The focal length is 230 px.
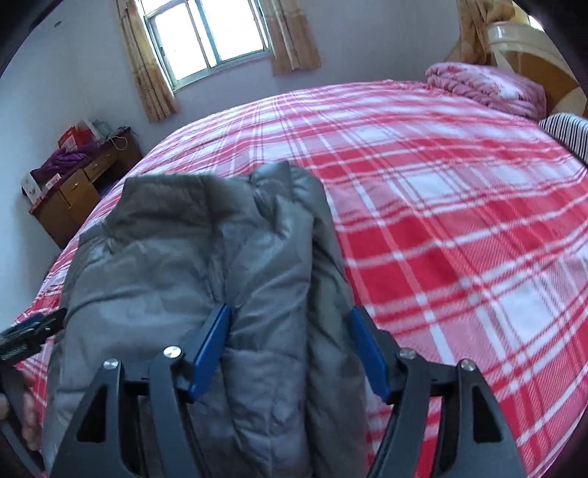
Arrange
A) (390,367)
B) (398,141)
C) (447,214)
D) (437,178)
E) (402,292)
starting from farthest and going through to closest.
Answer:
1. (398,141)
2. (437,178)
3. (447,214)
4. (402,292)
5. (390,367)

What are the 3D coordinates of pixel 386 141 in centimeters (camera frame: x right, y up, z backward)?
(15.3, 17.0, -29.5)

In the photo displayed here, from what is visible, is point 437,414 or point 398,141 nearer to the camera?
point 437,414

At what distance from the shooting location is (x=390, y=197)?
0.669 ft

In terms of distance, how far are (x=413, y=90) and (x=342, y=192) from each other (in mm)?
820

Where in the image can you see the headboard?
(533, 44)

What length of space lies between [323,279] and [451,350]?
9.1 centimetres

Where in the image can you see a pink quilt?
(488,85)

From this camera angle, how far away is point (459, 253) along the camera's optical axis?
0.14 metres

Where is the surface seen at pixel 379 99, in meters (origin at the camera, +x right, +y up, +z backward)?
(0.278, 0.458, -0.525)

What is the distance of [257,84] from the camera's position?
5.136 ft

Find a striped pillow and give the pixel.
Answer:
(566, 129)

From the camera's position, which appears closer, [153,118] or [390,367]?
[390,367]

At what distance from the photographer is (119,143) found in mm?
1481

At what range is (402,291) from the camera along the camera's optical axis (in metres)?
0.14

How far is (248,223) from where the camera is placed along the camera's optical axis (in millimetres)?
130

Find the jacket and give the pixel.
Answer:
(220,250)

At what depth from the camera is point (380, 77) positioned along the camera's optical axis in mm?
1448

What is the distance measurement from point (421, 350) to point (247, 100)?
213.5 cm

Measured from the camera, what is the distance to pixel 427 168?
8.78 inches

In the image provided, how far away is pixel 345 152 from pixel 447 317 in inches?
10.05
